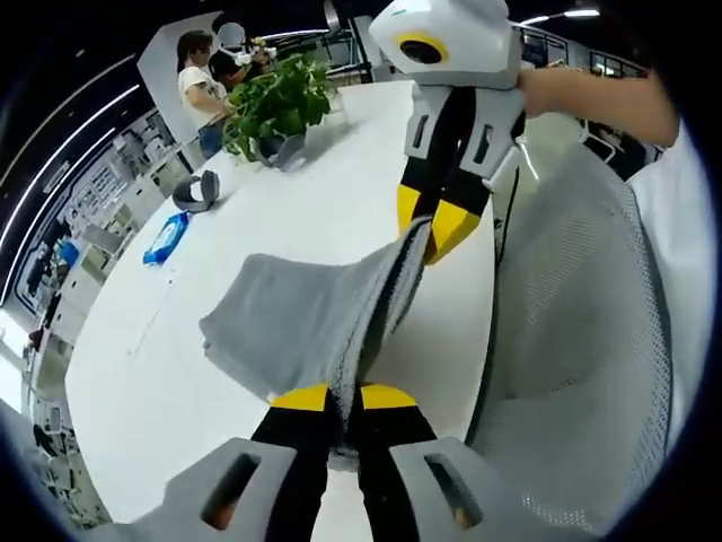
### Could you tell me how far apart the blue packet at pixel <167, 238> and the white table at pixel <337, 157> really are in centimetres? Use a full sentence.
distance from the blue packet at pixel <167, 238> to the white table at pixel <337, 157> is roughly 51cm

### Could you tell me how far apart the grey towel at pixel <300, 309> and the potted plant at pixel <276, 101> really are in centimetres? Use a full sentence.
distance from the grey towel at pixel <300, 309> to the potted plant at pixel <276, 101> is roughly 56cm

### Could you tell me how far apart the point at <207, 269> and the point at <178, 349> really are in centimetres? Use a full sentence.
distance from the point at <207, 269> to the point at <178, 349> is roughly 17cm

